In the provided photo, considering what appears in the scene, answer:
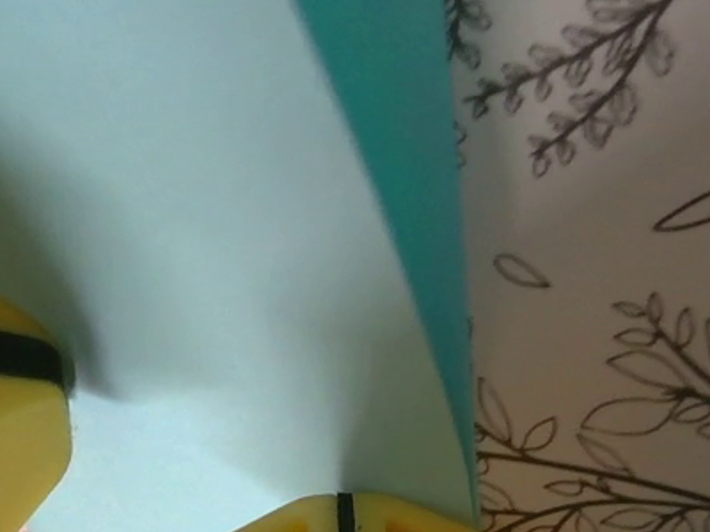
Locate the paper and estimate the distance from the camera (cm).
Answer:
(121, 107), 8.5 cm

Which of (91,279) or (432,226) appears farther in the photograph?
(91,279)

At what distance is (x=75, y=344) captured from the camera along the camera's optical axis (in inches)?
4.36

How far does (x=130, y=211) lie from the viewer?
92 mm

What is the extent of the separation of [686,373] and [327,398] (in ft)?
0.135

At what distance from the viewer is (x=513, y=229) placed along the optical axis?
0.067 meters

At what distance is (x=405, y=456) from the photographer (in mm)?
85

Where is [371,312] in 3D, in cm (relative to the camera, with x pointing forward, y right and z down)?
(7.9, 0.2, 0.5)

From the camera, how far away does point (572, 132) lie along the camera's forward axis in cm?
6.1

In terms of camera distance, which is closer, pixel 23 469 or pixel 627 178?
pixel 627 178

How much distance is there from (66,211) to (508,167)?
65mm

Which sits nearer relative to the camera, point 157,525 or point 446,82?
point 446,82

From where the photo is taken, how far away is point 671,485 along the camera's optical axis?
7.0 centimetres

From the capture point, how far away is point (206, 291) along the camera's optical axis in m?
0.090

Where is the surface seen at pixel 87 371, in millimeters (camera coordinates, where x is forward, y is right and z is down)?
(112, -44, 17)

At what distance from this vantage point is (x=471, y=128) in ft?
0.215

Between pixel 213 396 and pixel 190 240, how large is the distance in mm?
24

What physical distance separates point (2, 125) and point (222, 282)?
43mm
